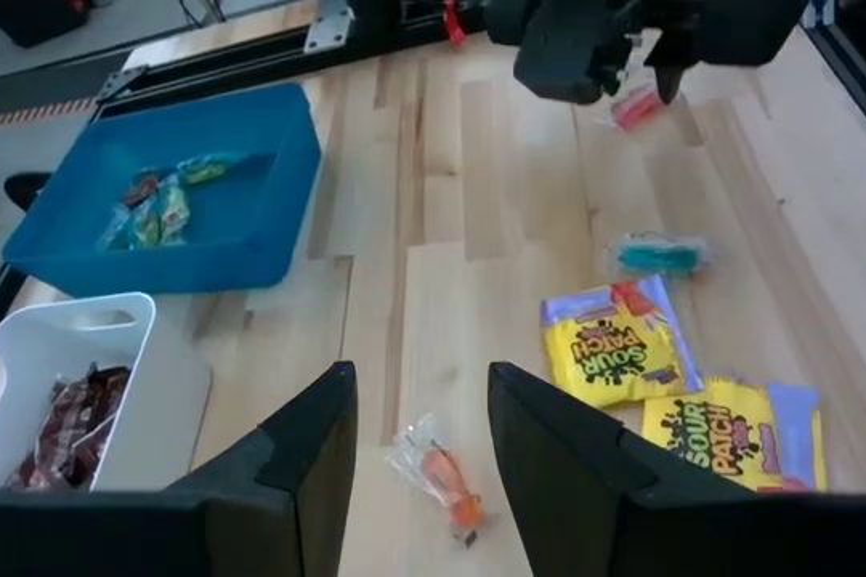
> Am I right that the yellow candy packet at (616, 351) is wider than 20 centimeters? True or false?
False
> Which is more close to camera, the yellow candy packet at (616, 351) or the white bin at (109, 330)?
The yellow candy packet
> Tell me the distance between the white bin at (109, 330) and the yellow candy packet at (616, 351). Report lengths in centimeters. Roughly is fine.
34 centimeters
